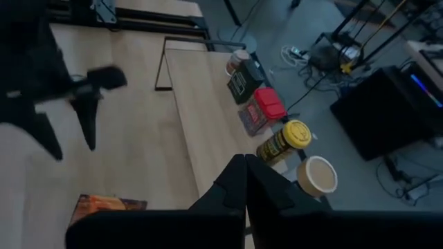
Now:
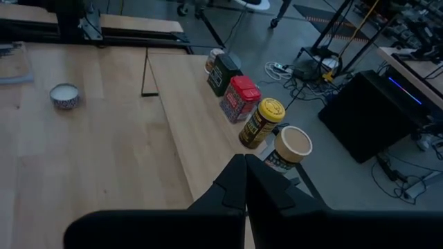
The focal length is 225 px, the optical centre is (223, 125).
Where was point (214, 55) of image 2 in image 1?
[238, 59]
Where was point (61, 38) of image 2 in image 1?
[73, 18]
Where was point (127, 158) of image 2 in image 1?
[137, 159]
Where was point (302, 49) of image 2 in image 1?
[323, 34]
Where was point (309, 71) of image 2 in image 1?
[326, 59]
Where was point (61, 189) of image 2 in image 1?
[70, 191]
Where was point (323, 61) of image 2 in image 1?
[343, 50]
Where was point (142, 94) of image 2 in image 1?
[155, 88]
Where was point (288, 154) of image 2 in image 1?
[310, 189]
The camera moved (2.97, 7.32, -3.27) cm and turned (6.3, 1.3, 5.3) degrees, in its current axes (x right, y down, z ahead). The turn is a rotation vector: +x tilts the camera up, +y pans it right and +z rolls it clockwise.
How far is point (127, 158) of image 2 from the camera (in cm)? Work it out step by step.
Same point in image 1: (137, 159)
Lens distortion: small
Corrected for the turn = (137, 159) rotated by (-6.3, -1.3, -5.3) degrees = (134, 194)
Parallax in y = 194 - 158 = 36 px
Pixels from centre = 194 - 125 = 69 px
Depth = (focal length * move down - pixels from centre * move ahead) / parallax = (225 * 7.32 - 69 * (-3.27)) / 36 = (1647 - (-225.63)) / 36 = 1872.63 / 36 = 52.0 cm
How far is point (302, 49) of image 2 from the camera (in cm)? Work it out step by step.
Same point in image 1: (323, 34)
Lens distortion: small
Corrected for the turn = (323, 34) rotated by (-6.3, -1.3, -5.3) degrees = (306, 54)
Parallax in y = 54 - 49 = 5 px, too small to triangulate
Depth: about 281.5 cm
